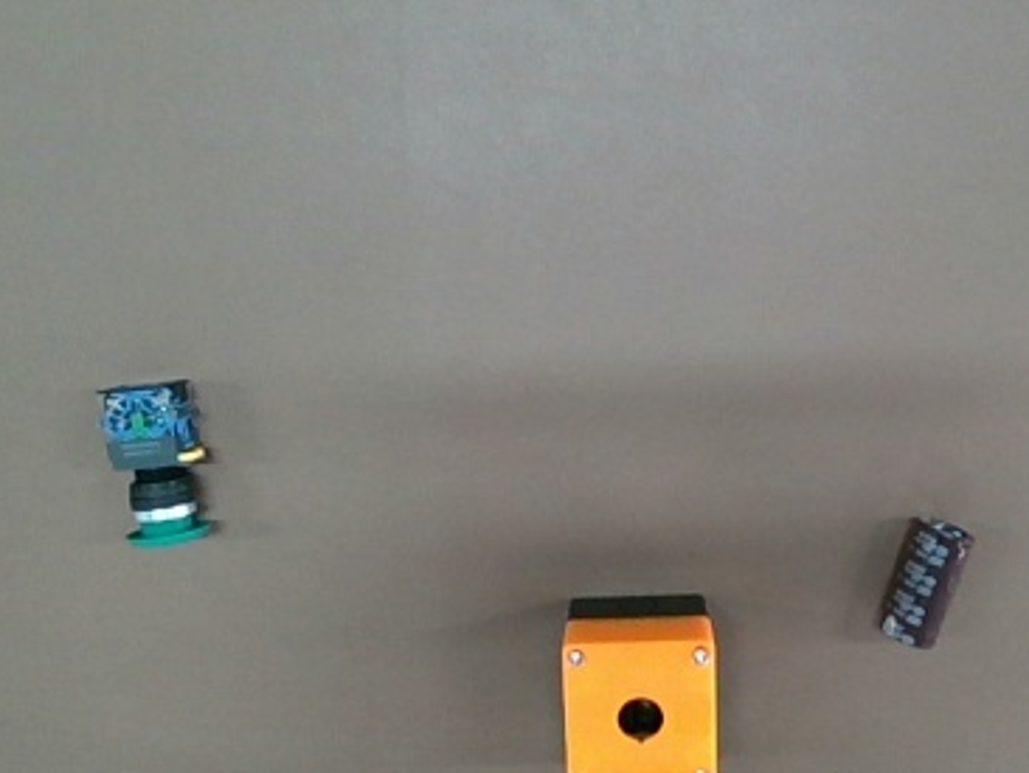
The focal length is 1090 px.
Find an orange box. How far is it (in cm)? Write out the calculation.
Pixel: (642, 723)
Edges: (564, 697), (716, 692)
Span in the image = sqrt((716 - 564)**2 + (697 - 692)**2) = 152 px
Actual span ~ 7.2 cm
Depth = focal length * actual span / span in the image = 1090 * 7.2 / 152 = 51.6 cm
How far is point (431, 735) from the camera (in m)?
0.584
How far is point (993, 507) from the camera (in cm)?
56.6
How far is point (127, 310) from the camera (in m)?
0.529
